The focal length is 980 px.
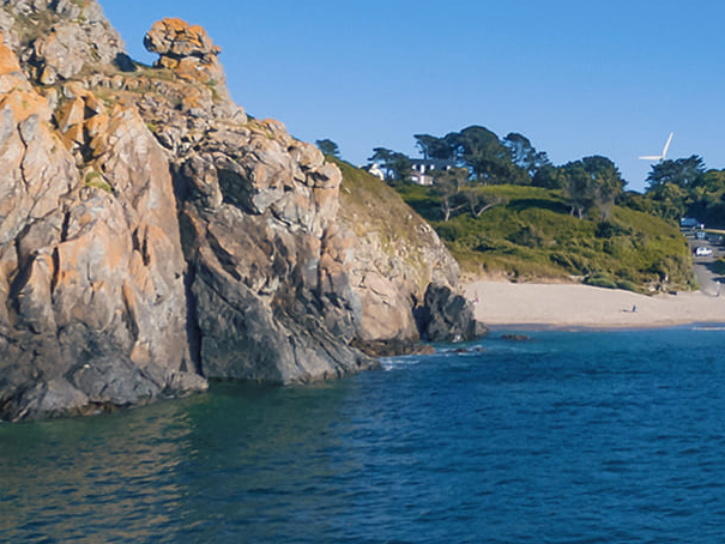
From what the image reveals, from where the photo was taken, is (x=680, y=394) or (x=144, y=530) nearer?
(x=144, y=530)

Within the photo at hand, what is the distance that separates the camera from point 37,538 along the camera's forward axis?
26710 millimetres

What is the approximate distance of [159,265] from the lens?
2109 inches

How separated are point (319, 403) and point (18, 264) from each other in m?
14.7

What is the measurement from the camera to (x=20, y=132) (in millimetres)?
50928

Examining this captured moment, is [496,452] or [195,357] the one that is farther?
[195,357]

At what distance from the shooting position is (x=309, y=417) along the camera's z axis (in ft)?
143

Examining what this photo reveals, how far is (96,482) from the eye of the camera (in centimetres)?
3259

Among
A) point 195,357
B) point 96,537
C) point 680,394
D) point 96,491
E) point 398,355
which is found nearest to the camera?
point 96,537

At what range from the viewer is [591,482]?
98.6 ft

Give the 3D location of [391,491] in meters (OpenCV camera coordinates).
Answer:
(1.06, 6.65, 30.04)

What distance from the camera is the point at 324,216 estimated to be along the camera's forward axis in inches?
2557

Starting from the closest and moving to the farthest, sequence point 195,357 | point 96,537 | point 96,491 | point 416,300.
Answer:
point 96,537 → point 96,491 → point 195,357 → point 416,300

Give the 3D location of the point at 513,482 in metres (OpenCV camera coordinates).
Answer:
(4.88, 6.67, 30.68)

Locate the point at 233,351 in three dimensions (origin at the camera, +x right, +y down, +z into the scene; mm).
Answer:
(-6265, 4258, 54638)

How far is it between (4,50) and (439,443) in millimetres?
31789

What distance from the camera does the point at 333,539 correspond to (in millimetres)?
25467

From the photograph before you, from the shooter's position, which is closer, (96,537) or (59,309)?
(96,537)

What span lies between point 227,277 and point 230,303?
1939mm

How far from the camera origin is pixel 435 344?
75388 millimetres

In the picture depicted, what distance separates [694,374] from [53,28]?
52.0 m

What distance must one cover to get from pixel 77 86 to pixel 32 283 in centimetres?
1718

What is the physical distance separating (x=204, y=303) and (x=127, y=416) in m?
12.4
